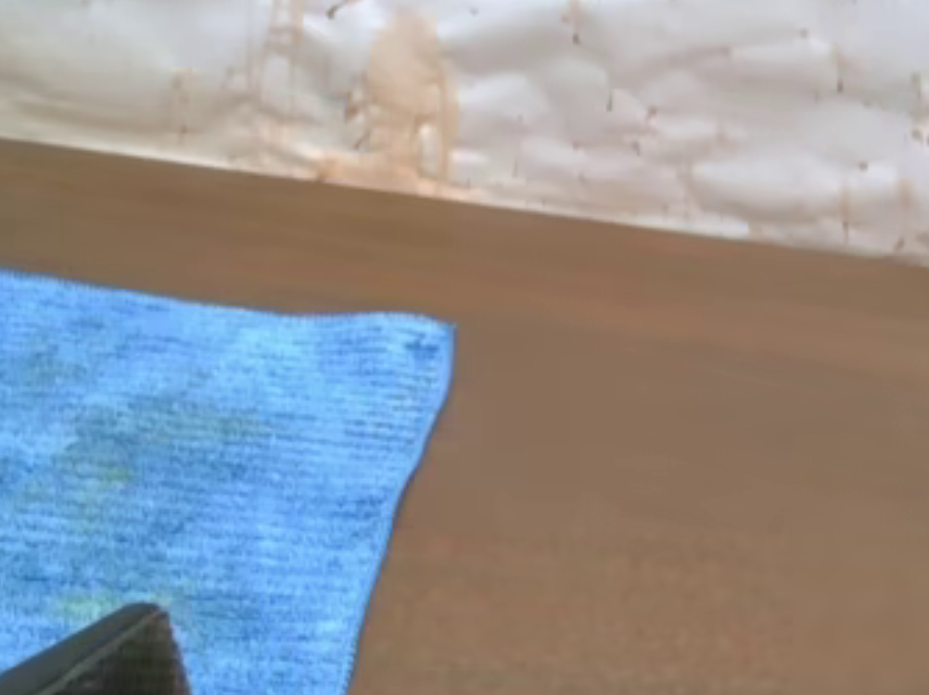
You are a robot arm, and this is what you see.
### Is the gripper going to be short of the cloth seen at (37, 448) even after moving 0.4 m in the direction it points? (Y/N)
N

### left or right of the jaws: the cloth seen at (37, 448)
left

